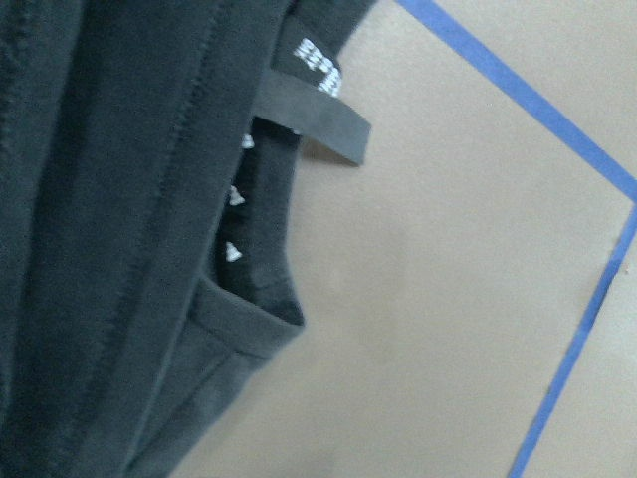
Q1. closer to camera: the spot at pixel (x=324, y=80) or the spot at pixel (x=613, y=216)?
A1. spot at pixel (x=324, y=80)

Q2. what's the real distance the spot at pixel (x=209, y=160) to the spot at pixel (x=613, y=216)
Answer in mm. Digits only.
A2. 208

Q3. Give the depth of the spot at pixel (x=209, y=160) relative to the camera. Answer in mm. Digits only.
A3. 143

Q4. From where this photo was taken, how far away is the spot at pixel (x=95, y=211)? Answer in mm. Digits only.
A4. 136

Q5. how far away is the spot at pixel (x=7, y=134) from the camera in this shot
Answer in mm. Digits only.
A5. 123

